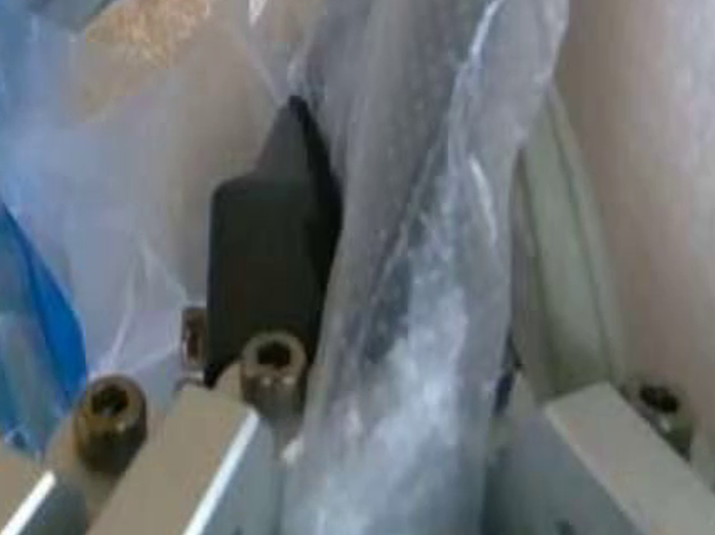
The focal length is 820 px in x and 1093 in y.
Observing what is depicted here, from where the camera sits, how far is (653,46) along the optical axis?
4.47 inches

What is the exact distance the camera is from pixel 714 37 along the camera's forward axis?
0.107 metres

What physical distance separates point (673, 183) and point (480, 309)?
31 millimetres

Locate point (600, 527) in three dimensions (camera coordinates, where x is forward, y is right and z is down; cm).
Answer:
(8.5, 2.3, 1.9)

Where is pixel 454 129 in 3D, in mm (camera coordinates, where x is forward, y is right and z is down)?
(97, 11, -12)

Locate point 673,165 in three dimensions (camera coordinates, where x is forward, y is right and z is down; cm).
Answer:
(11.1, 4.0, -1.0)

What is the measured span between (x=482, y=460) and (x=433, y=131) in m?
0.029

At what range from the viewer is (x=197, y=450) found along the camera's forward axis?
82 millimetres

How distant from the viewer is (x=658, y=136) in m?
0.113

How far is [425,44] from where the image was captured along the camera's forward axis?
0.327 feet

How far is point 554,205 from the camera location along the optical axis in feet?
0.404

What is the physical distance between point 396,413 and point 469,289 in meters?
0.014

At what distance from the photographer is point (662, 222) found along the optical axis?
11.3 centimetres

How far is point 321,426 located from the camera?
94 mm

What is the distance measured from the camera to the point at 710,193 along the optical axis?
0.352 ft

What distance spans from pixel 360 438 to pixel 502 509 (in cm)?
1.9
